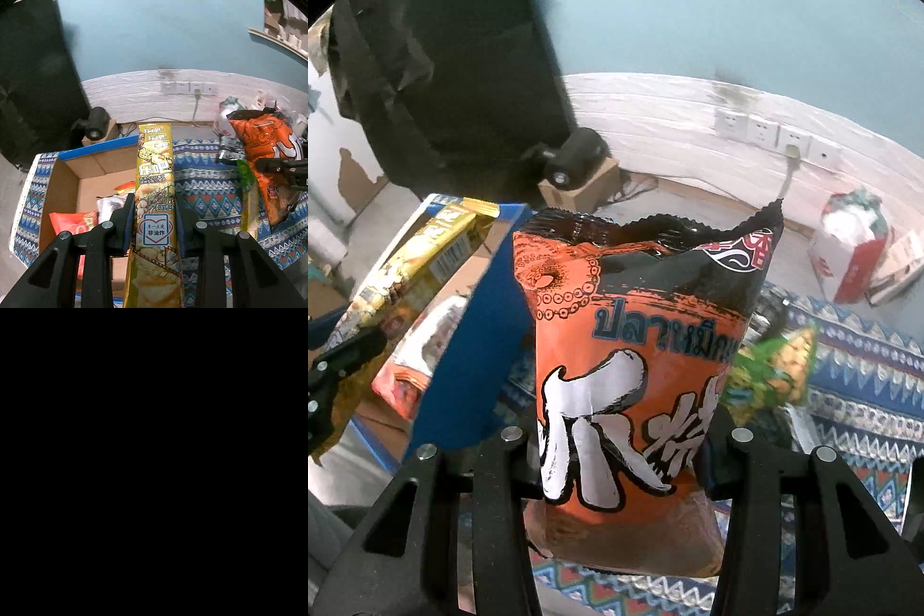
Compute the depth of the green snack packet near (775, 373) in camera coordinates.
0.212 m
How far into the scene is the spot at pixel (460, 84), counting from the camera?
0.492 m
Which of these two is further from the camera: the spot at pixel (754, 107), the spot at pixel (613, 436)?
The spot at pixel (754, 107)
